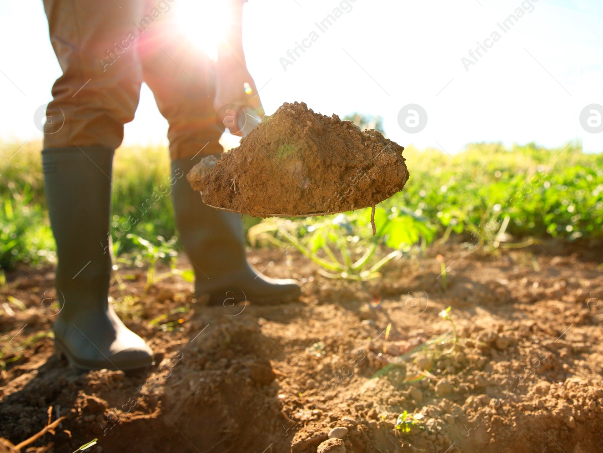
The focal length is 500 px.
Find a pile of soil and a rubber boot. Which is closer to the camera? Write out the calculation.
Pile of soil: at (303, 167), depth ≈ 61.1 cm
Rubber boot: at (85, 262), depth ≈ 79.7 cm
Compare the depths: 61.1 < 79.7
Closer: pile of soil
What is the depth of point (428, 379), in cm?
71.2
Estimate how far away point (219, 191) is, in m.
0.657
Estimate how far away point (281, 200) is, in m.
0.622
